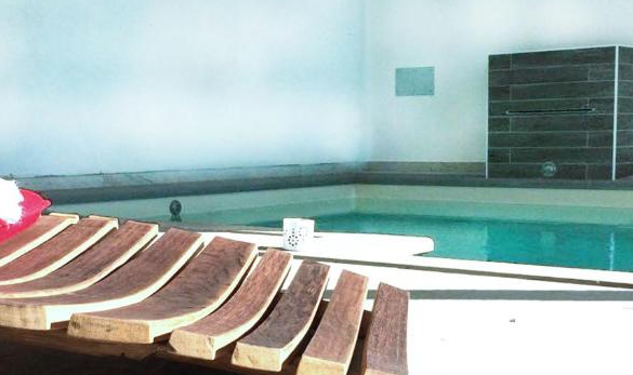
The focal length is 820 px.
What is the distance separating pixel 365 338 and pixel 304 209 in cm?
636

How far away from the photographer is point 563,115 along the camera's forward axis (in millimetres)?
8486

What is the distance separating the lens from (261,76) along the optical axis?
989 centimetres

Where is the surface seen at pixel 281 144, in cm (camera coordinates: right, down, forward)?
(-43, -53, 1015)

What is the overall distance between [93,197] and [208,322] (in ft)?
17.8

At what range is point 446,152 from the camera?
1044 centimetres

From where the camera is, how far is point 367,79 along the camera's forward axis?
36.6 feet

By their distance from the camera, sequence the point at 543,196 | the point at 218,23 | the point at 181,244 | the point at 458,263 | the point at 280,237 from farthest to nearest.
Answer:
1. the point at 218,23
2. the point at 543,196
3. the point at 280,237
4. the point at 458,263
5. the point at 181,244

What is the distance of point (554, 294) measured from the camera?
2.94 meters

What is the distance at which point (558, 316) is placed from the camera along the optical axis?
104 inches

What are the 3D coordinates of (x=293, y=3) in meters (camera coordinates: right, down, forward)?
(-0.28, -2.28, 10.17)

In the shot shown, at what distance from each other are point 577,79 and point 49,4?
5.34m

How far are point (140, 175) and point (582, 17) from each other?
526 cm

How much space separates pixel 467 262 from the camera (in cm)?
362

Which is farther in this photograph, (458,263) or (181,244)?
(458,263)

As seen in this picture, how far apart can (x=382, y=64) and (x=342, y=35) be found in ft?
2.24

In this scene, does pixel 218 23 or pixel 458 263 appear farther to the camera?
pixel 218 23

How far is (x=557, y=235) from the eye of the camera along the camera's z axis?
6.31m

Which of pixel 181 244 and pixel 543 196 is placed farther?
pixel 543 196

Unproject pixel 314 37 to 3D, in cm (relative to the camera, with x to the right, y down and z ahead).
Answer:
(-3, -191, 1042)

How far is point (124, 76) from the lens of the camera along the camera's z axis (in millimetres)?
8686

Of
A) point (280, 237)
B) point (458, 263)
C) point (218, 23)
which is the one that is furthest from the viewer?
point (218, 23)

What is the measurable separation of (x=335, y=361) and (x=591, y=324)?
47.4 inches
